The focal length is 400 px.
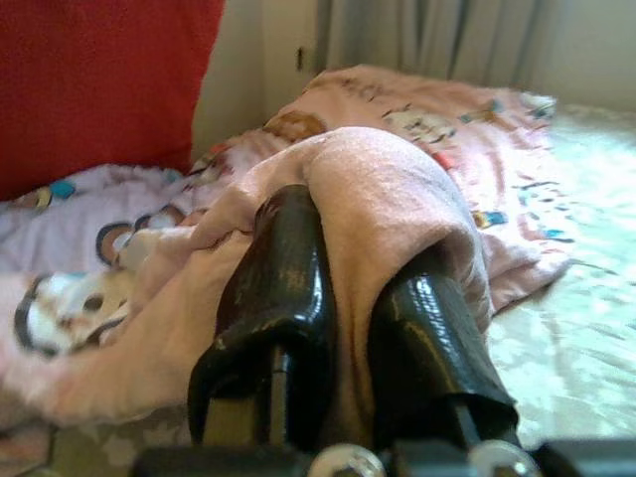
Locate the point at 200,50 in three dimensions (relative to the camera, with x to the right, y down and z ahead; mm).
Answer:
(-199, -321, 685)

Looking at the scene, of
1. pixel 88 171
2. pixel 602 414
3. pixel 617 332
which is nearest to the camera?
pixel 602 414

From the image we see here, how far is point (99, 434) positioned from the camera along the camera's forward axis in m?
0.387

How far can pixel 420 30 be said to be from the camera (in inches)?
50.74

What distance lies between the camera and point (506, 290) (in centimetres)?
59.4

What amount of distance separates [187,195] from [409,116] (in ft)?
2.042

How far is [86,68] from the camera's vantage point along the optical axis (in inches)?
20.83

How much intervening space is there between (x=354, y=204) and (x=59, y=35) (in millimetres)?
564

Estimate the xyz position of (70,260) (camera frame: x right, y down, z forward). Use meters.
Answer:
(-0.306, 0.031, 0.496)

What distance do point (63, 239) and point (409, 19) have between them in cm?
121.1

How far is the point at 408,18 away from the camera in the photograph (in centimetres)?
127.2

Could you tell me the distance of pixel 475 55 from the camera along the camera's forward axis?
1.285 metres

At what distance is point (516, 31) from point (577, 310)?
992 millimetres

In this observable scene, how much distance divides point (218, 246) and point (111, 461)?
1.201 ft

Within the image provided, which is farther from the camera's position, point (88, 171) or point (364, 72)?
point (364, 72)

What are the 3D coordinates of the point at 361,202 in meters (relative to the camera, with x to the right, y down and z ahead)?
(0.007, -0.006, 0.065)

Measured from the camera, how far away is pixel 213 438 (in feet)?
0.211

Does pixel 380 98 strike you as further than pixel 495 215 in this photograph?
Yes

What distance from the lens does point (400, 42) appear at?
1331mm

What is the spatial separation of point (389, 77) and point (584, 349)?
0.955 metres

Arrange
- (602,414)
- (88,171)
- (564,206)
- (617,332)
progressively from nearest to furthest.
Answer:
(602,414) → (617,332) → (88,171) → (564,206)

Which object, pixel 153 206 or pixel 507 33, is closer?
pixel 153 206

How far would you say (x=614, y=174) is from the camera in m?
0.903
